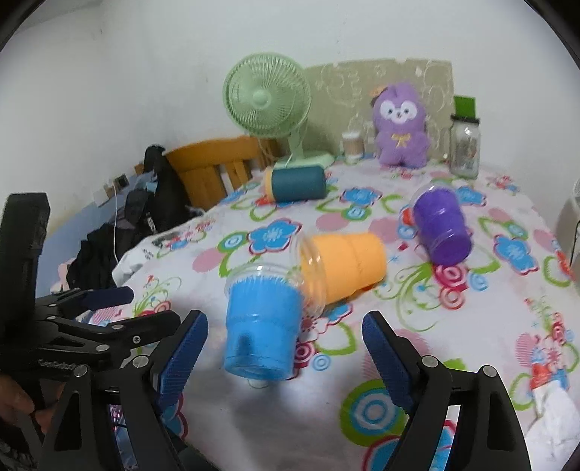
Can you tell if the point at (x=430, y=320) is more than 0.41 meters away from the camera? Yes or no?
no
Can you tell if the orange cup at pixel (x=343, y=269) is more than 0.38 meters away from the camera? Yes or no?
no
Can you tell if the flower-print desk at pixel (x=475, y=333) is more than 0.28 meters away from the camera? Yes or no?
no
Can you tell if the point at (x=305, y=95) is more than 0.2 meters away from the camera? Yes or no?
yes
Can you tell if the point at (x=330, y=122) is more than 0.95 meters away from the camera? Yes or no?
no
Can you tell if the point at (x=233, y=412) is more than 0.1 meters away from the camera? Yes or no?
yes
